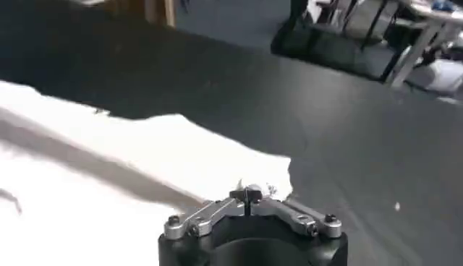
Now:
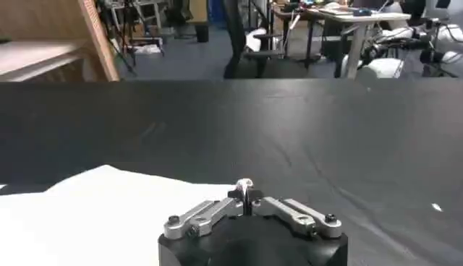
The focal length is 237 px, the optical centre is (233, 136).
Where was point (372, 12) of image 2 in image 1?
[455, 10]
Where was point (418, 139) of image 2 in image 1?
[420, 159]
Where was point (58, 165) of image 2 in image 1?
[137, 100]
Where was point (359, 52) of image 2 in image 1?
[423, 49]
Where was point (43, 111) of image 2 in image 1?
[122, 47]
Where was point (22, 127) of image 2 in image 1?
[108, 58]
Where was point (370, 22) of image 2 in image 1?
[447, 21]
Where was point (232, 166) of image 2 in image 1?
[263, 137]
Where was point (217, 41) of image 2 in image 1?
out of view
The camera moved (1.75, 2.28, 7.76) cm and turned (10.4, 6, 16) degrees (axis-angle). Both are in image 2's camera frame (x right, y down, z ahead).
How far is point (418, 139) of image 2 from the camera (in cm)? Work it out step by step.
Match in image 1: (420, 159)
Lens distortion: small
Corrected for the turn = (420, 159) rotated by (-10.4, -6, -16) degrees = (390, 153)
Shift in x = 390 - 418 = -28 px
Pixels from centre = 390 - 233 = 157 px
Depth = (focal length * move right - pixels from centre * move ahead) / shift = (237 * 1.75 - 157 * 7.76) / (-28) = (414.75 - 1218.32) / (-28) = -803.57 / (-28) = 28.7 cm
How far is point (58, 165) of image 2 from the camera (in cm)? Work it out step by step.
Match in image 1: (137, 100)
Lens distortion: small
Corrected for the turn = (137, 100) rotated by (-10.4, -6, -16) degrees = (107, 175)
Shift in x = 107 - 58 = 49 px
Pixels from centre = 107 - 233 = -126 px
Depth = (focal length * move right - pixels from centre * move ahead) / shift = (237 * 1.75 - (-126) * 7.76) / 49 = (414.75 - (-977.76)) / 49 = 1392.51 / 49 = 28.4 cm
